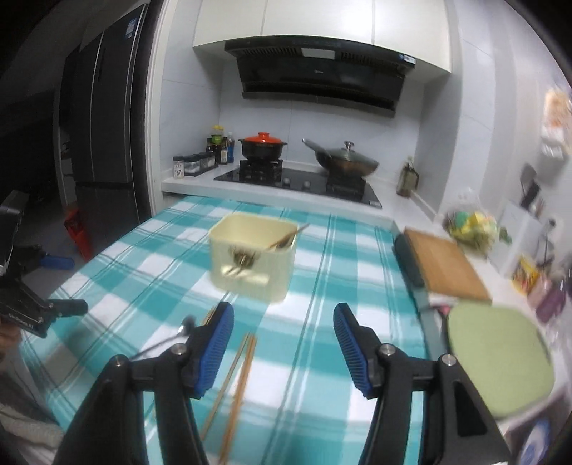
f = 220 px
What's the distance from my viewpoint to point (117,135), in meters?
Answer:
0.762 m
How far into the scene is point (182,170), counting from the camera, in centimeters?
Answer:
93.5 cm
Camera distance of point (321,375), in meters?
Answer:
0.299 m
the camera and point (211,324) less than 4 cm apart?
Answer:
no
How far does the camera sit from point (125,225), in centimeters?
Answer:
102.3 cm
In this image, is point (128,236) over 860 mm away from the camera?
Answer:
no
